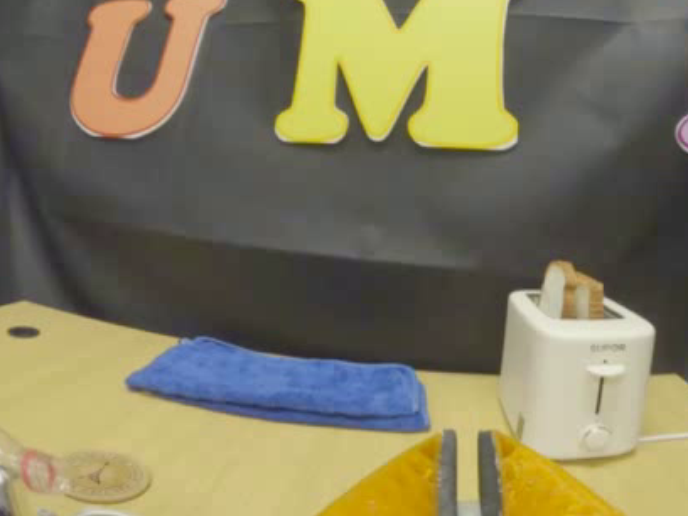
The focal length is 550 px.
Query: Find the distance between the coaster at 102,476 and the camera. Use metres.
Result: 0.419 metres
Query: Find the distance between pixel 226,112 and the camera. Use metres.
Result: 0.802 metres
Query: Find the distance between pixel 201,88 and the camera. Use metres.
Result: 0.818 metres
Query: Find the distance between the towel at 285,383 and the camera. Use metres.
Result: 0.660 metres
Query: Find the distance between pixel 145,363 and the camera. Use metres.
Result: 0.743 metres
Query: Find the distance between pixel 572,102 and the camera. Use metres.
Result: 0.612 metres
